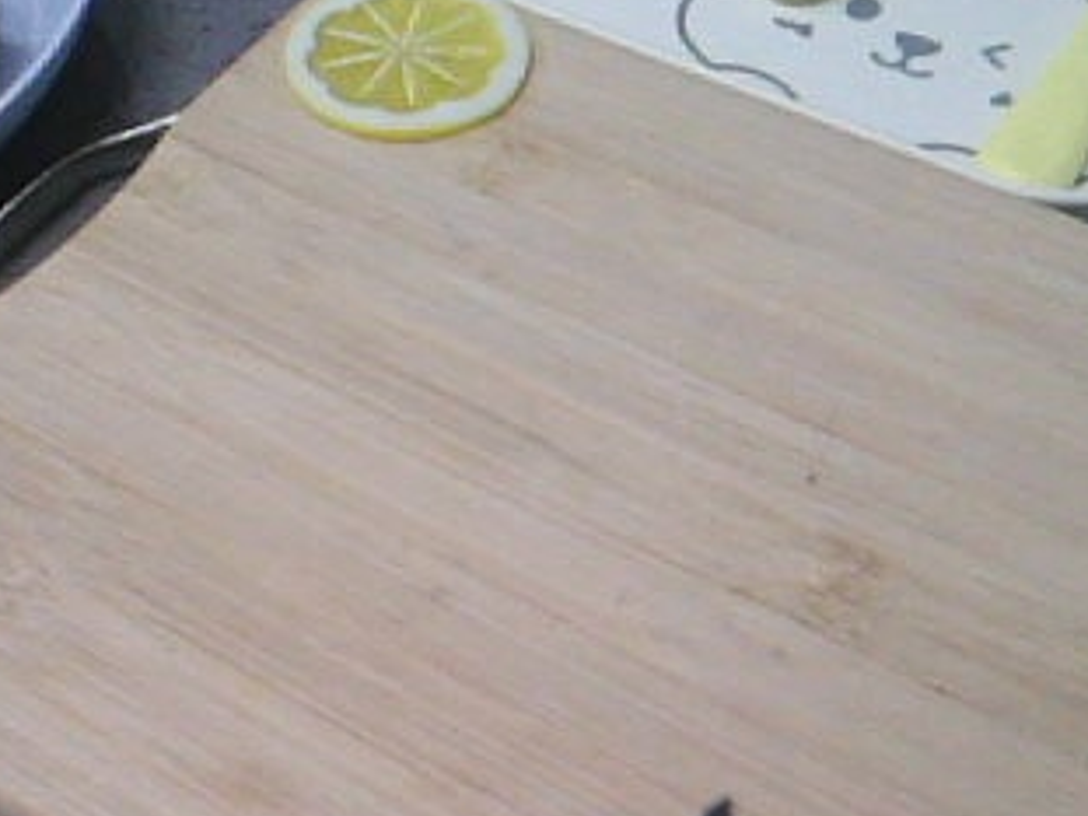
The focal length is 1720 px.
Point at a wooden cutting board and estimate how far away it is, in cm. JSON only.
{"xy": [397, 523], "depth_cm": 33.3}
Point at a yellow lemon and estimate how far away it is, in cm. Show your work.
Location: (404, 57)
Edges: (285, 57), (530, 57)
Apparent span = 530 - 285 = 245 px
True span ≈ 5.8 cm
Distance = focal length × true span / apparent span = 1720 × 5.8 / 245 = 40.7 cm
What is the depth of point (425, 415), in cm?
34.9
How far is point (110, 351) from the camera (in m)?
0.361
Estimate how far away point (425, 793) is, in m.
0.298
